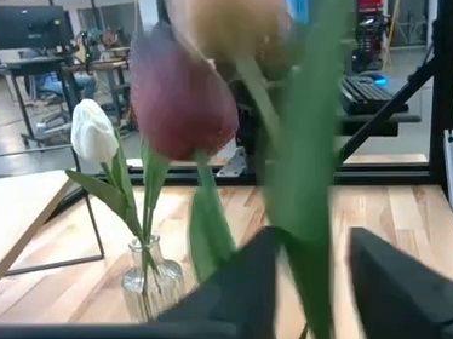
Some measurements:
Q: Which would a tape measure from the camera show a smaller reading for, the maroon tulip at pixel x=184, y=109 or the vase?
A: the maroon tulip
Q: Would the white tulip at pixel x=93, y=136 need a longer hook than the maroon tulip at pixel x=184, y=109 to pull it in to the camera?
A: yes
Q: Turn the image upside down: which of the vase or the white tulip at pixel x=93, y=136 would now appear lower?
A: the white tulip
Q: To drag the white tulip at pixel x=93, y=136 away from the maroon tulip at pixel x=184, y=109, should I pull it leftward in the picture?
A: yes
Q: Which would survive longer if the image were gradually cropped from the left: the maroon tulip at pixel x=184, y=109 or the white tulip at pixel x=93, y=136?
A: the maroon tulip
